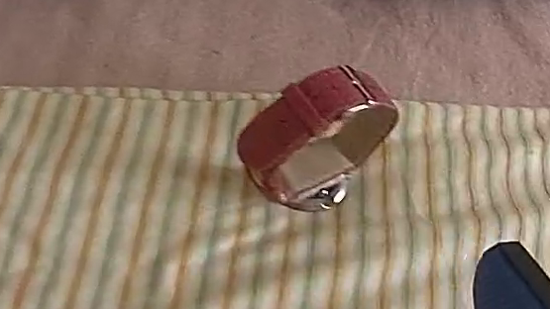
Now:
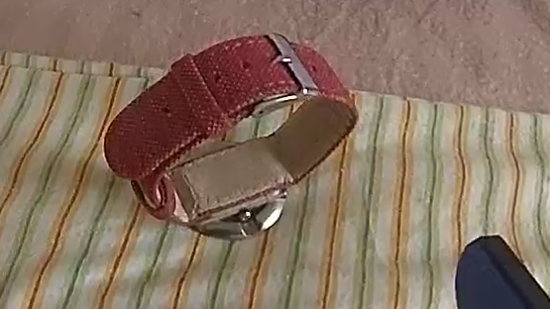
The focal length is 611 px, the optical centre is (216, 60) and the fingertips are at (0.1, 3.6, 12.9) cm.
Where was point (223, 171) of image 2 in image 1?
[305, 163]
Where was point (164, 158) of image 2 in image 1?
[282, 155]
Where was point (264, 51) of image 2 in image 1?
[342, 77]
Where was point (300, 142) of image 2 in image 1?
[359, 139]
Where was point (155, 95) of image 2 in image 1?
[273, 112]
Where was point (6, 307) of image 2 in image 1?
[164, 273]
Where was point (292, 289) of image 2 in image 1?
[364, 239]
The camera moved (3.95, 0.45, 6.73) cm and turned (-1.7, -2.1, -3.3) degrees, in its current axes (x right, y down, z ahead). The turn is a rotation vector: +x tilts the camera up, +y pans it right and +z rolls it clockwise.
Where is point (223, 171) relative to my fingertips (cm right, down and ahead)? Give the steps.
Same point in image 1: (305, 163)
Lens distortion: small
Without the rotation = (305, 163) rotated by (1.7, 2.1, 3.3) degrees = (322, 151)
Shift in x = 322 - 223 = 99 px
Pixels from centre = 322 - 216 = 106 px
Depth = (focal length * move right - pixels from centre * move ahead) / shift = (611 * 3.95 - 106 * 6.73) / 99 = (2413.45 - 713.38) / 99 = 1700.07 / 99 = 17.2 cm
Right of the camera = (x - centre x) * depth / focal length = (223 - 216) * 17.2 / 611 = 0.2 cm
Down from the camera = (y - centre y) * depth / focal length = (171 - 60) * 17.2 / 611 = 3.1 cm
From the fingertips = (right, down, depth) - fingertips = (0.2, 3.1, 17.2) - (0.1, 3.6, 12.9) = (0.1, -0.5, 4.3) cm
Between the fingers? no
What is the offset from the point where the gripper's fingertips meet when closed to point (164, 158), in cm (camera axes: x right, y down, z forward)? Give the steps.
Same point in image 1: (282, 155)
Lens distortion: small
Without the rotation = (282, 155) rotated by (1.7, 2.1, 3.3) degrees = (299, 141)
Shift in x = 299 - 164 = 135 px
Pixels from centre = 299 - 216 = 83 px
Depth = (focal length * move right - pixels from centre * move ahead) / shift = (611 * 3.95 - 83 * 6.73) / 135 = (2413.45 - 558.59) / 135 = 1854.86 / 135 = 13.7 cm
Right of the camera = (x - centre x) * depth / focal length = (164 - 216) * 13.7 / 611 = -1.2 cm
Down from the camera = (y - centre y) * depth / focal length = (158 - 60) * 13.7 / 611 = 2.2 cm
From the fingertips = (right, down, depth) - fingertips = (-1.2, 2.2, 13.7) - (0.1, 3.6, 12.9) = (-1.3, -1.4, 0.8) cm
Between the fingers? maybe
